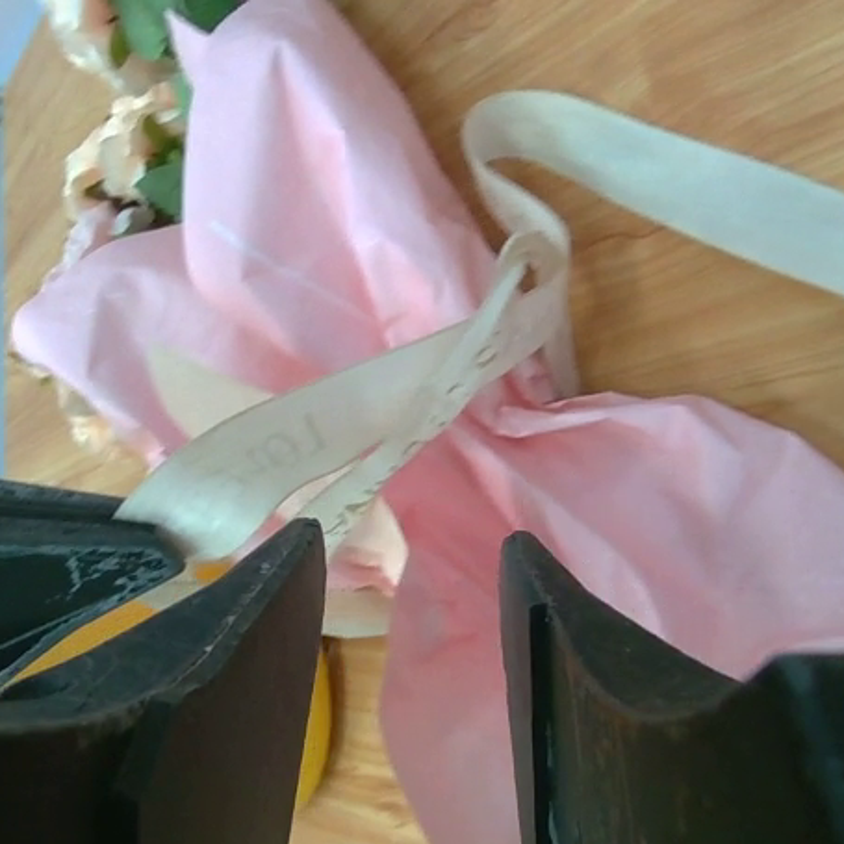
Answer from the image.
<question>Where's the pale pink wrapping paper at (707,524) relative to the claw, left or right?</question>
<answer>right</answer>
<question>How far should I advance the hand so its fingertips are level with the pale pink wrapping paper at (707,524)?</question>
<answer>about 3.1 cm</answer>
